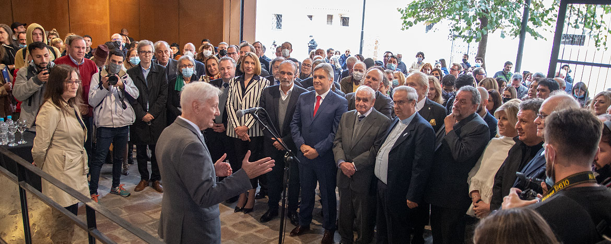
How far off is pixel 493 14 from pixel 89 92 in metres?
7.26

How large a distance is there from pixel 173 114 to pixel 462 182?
3.57 m

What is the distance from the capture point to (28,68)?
428 centimetres

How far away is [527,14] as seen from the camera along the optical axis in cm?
740

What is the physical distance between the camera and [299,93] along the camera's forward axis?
4363 mm

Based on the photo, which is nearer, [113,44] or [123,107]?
[123,107]

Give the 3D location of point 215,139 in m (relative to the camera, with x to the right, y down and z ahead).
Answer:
(-1.09, 0.21, 4.82)

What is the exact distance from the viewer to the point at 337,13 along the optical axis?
556 inches

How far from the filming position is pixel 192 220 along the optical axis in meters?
2.18

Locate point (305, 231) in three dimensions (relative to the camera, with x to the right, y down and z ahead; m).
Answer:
(0.00, 1.13, 4.07)

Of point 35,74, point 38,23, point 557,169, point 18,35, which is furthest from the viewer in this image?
point 38,23

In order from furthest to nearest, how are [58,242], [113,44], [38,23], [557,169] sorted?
[38,23]
[113,44]
[58,242]
[557,169]

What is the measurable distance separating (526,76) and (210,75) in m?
6.38

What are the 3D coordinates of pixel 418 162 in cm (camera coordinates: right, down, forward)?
(93, 34, 325)

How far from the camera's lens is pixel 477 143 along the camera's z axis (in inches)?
121

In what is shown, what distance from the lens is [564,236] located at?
150 centimetres

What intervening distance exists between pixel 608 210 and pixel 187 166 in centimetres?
188

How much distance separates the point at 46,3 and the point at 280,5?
284 inches

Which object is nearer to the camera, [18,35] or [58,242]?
[58,242]

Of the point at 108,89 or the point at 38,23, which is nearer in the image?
the point at 108,89

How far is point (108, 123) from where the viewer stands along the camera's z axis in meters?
4.44

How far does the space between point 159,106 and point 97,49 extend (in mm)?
947

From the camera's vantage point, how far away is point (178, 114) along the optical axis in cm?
490
